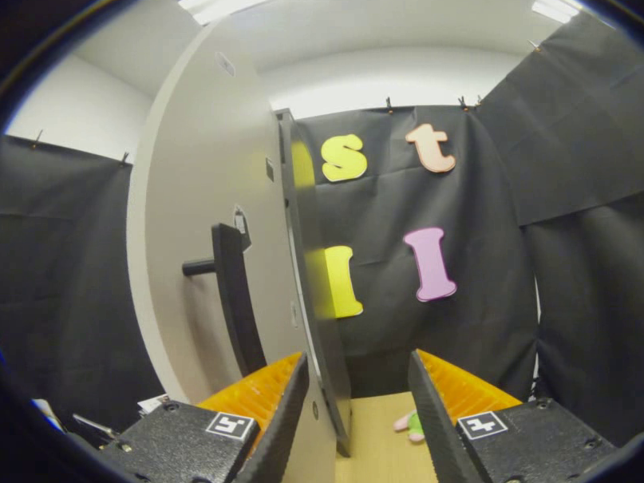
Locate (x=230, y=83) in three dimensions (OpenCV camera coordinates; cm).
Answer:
(-11.6, -21.2, 23.5)

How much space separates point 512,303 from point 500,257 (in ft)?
0.687

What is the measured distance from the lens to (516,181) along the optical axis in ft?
2.401

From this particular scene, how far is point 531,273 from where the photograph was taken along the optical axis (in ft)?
2.357

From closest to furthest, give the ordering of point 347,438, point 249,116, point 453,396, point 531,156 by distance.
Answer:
point 453,396
point 249,116
point 347,438
point 531,156

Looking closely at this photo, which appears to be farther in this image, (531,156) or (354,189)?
(354,189)

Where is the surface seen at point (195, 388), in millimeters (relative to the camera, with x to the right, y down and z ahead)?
(-72, 87, 104)

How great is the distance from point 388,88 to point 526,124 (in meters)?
0.717

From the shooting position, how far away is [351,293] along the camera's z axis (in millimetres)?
919

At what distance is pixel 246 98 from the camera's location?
0.982 ft

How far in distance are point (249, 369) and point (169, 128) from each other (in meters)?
0.169

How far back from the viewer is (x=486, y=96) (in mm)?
763

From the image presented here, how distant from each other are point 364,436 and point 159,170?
809mm

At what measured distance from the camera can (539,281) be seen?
68.3cm

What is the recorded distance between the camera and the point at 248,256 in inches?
9.71

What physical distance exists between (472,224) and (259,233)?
2.673 feet

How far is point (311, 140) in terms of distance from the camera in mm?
1089

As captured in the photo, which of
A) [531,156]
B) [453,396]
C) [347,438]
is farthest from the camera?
[531,156]

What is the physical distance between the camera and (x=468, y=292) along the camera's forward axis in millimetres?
788

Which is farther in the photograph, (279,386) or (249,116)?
(249,116)

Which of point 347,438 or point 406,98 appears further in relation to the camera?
point 406,98

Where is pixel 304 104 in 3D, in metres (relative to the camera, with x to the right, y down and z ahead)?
(-0.115, -0.802, 1.153)

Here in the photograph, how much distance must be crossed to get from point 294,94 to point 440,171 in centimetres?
91.1
